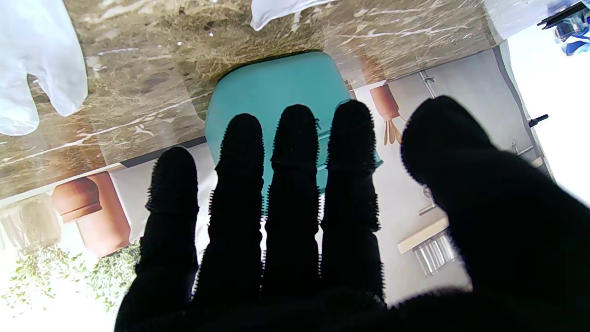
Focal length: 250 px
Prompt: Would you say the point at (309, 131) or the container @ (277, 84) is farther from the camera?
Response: The container @ (277, 84).

